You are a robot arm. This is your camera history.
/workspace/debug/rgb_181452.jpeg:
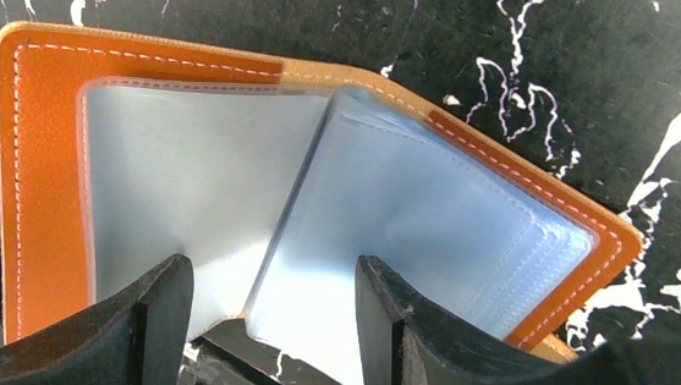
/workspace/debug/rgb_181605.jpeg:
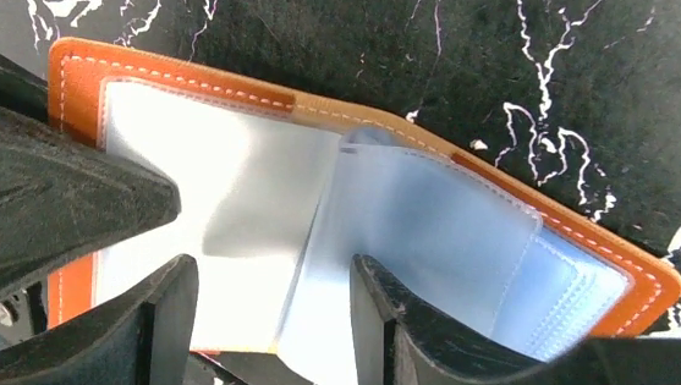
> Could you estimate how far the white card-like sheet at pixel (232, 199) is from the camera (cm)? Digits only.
14.2
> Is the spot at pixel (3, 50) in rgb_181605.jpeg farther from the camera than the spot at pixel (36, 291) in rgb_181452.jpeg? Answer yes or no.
Yes.
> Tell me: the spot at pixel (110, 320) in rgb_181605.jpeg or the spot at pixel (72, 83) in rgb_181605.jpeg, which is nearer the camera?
spot at pixel (110, 320) in rgb_181605.jpeg
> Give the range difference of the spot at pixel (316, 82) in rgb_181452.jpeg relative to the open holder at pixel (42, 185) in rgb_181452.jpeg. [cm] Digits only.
2.4
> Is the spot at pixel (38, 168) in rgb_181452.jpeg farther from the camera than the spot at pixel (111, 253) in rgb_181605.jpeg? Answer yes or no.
No.
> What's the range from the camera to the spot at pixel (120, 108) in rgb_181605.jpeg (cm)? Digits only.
12.2
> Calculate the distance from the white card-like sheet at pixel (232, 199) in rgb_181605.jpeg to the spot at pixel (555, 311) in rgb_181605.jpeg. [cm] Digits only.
8.6
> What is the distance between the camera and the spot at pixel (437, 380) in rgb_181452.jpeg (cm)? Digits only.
6.5
